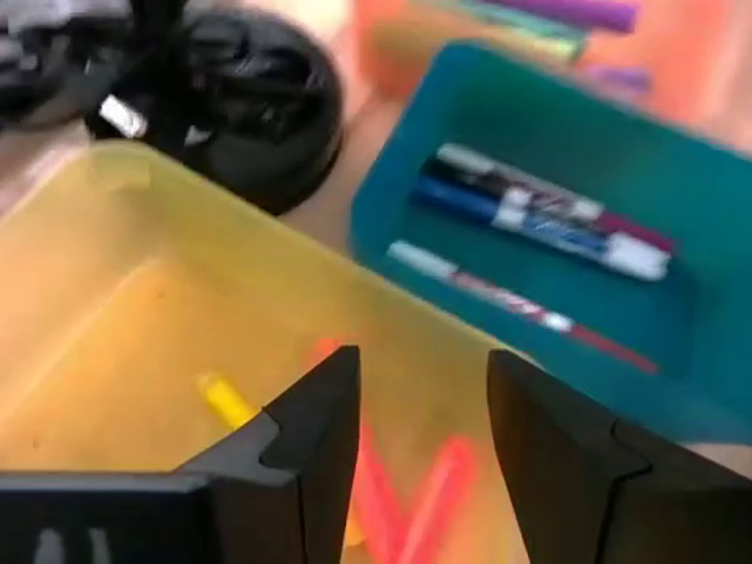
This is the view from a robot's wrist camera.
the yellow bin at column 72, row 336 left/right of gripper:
left
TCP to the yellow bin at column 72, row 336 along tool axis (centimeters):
9.4
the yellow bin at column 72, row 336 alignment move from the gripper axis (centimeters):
left 14.2, down 3.6
